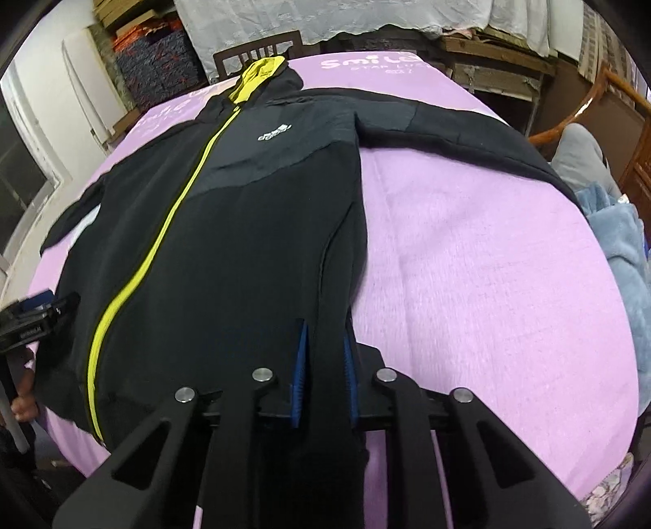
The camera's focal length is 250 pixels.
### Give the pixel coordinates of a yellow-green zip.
(162, 232)

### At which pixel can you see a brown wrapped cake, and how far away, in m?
not in this picture

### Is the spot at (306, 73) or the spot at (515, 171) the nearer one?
the spot at (515, 171)

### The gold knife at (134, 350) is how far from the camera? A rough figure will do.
no gold knife in view

